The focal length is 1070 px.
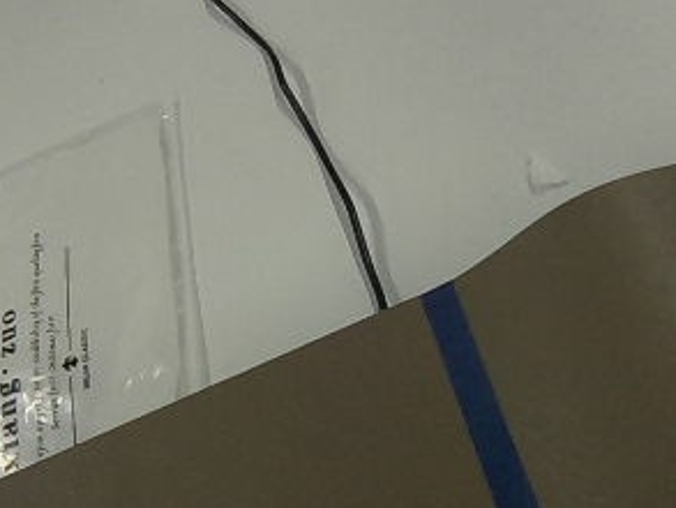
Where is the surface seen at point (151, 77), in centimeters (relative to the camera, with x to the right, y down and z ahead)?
(-9.6, -9.1, 57.2)

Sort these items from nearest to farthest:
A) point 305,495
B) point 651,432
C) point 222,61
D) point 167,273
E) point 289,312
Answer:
point 651,432, point 305,495, point 289,312, point 167,273, point 222,61

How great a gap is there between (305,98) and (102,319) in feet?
0.465

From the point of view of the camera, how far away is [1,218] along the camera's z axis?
553 millimetres

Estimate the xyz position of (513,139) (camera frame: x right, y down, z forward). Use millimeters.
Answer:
(75, -48, 461)

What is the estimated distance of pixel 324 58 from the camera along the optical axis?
1.743 feet

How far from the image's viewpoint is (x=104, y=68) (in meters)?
0.589

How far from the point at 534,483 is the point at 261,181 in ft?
0.888

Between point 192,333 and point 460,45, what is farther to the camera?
point 460,45

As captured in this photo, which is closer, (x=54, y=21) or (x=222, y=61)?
(x=222, y=61)

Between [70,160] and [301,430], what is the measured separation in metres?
0.308

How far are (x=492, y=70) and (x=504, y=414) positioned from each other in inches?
9.77

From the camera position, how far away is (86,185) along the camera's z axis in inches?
21.41

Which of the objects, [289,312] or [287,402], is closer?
[287,402]

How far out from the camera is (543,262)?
290 millimetres

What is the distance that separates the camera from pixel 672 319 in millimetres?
268

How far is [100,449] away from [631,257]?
0.533 feet

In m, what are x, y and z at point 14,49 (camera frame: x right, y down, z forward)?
(-0.182, -0.114, 0.628)

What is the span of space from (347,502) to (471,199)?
0.202 meters

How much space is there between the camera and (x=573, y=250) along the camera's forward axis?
0.287 metres

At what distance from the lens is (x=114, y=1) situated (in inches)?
24.34

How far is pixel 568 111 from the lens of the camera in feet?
1.502

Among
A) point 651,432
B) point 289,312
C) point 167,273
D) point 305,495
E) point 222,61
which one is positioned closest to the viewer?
point 651,432
